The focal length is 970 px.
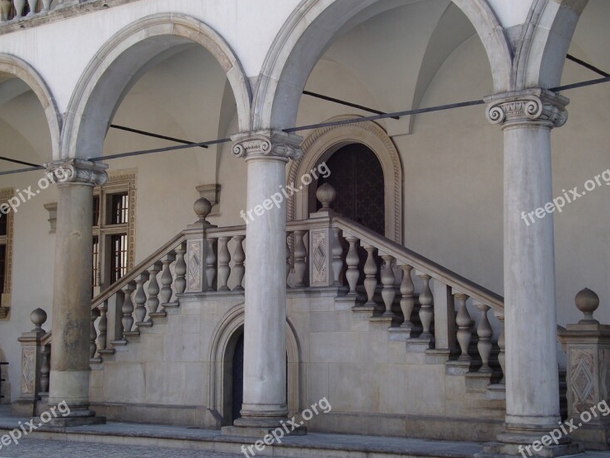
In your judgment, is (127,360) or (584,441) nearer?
(584,441)

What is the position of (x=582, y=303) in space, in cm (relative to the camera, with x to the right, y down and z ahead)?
(260, 70, 907)

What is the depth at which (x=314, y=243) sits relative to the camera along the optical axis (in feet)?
35.6

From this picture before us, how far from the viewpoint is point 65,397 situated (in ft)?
36.7

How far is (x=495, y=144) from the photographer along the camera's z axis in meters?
11.7

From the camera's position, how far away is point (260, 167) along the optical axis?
9725 mm

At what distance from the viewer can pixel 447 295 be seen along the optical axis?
9852mm

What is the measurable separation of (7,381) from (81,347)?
569 cm

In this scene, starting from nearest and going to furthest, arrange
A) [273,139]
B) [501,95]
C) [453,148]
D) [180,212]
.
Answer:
1. [501,95]
2. [273,139]
3. [453,148]
4. [180,212]

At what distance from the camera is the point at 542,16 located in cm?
792

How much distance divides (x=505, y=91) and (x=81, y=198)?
18.4ft

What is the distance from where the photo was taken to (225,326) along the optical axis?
37.5 feet

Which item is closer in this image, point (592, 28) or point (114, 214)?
point (592, 28)

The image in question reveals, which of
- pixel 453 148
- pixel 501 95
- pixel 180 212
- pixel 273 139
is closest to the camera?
pixel 501 95

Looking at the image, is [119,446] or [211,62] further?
[211,62]

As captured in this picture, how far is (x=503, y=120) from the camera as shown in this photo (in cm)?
801

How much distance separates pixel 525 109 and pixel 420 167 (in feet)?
14.8

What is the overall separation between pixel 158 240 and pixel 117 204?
1434 mm

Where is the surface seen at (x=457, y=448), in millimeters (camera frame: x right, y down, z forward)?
(1347, 1942, 8577)

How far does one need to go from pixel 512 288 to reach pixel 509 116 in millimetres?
1409

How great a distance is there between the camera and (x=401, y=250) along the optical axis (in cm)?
1008

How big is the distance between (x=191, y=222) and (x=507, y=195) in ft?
24.6

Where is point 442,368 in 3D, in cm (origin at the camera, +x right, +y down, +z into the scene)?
(138, 140, 973)
